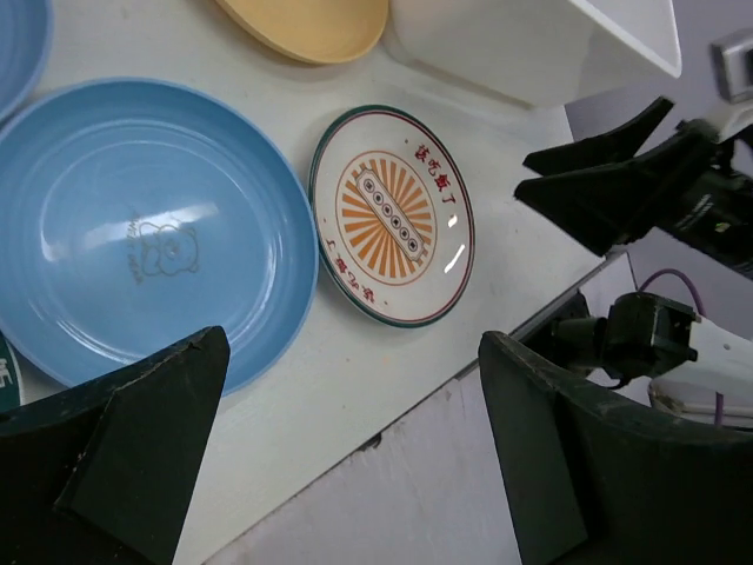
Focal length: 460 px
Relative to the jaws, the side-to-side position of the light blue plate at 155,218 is 13.0 centimetres left.
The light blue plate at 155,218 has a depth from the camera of 29.1 centimetres.
